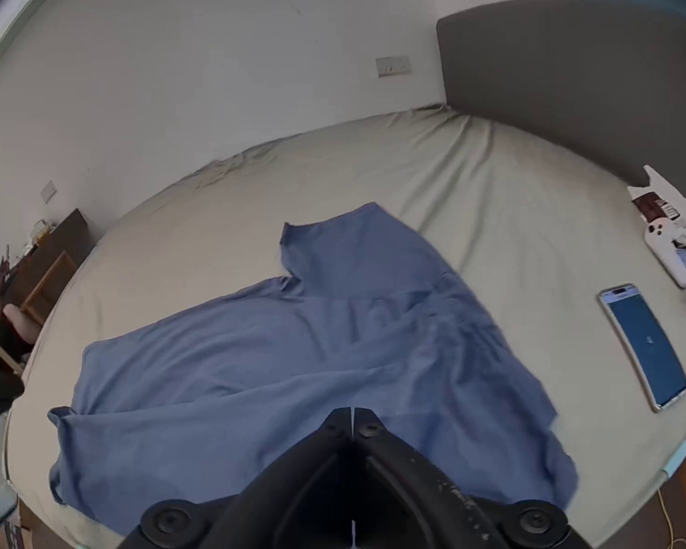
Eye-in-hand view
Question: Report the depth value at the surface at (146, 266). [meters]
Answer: 0.54 m from the camera.

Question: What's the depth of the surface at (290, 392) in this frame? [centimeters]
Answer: I'd say 22 cm.

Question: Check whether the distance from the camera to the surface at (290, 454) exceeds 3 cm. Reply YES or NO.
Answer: YES

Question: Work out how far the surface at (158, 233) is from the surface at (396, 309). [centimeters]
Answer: Straight line: 78 cm.

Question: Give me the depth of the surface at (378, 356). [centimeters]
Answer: Approximately 23 cm.

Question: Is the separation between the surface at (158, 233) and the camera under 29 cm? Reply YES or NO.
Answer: NO

